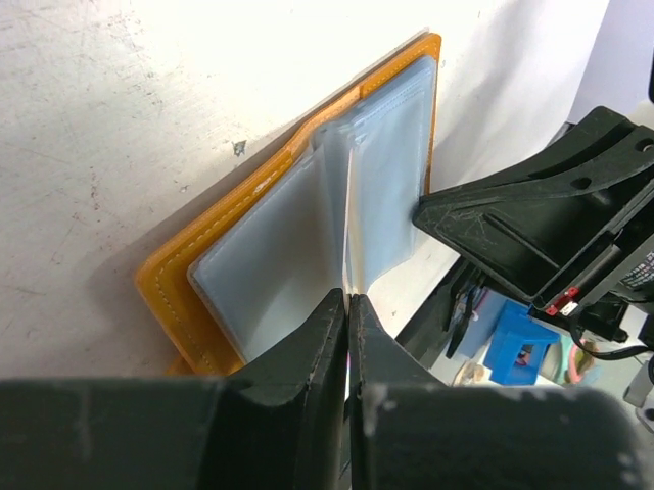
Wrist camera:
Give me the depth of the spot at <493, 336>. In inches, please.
36.1in
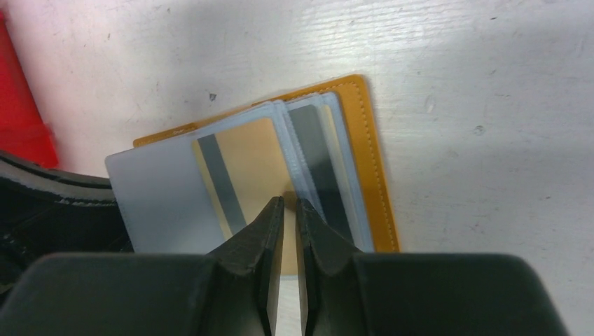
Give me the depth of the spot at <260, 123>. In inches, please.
5.8in
